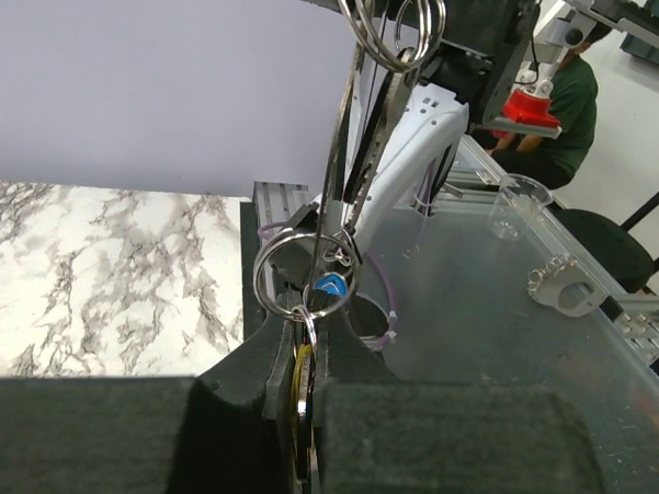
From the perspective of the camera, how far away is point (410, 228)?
73.1 centimetres

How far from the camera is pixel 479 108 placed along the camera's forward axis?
1.502 feet

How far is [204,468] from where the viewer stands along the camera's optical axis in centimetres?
4.3

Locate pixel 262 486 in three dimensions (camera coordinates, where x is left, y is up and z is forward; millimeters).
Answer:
(10, -38, 66)

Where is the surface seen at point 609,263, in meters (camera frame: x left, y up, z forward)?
(-0.719, -0.042, 1.090)

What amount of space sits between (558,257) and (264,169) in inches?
20.34

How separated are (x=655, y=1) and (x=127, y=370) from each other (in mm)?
2688

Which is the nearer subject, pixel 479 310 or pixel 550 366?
pixel 550 366

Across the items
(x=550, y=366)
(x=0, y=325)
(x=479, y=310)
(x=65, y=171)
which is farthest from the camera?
(x=65, y=171)

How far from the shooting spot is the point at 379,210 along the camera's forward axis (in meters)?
0.434

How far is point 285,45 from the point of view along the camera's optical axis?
60.1 cm

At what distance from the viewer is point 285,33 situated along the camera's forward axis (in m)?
0.591

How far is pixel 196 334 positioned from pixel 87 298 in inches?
5.21

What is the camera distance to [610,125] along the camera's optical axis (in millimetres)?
2263

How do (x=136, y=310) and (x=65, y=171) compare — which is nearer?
(x=136, y=310)

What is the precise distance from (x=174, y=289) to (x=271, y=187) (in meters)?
0.281

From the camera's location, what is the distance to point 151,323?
472 millimetres

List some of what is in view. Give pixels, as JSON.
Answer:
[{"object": "blue tag", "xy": [328, 286]}, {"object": "keyring", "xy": [305, 313]}, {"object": "small split ring", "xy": [303, 276]}, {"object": "yellow-headed key", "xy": [300, 391]}]
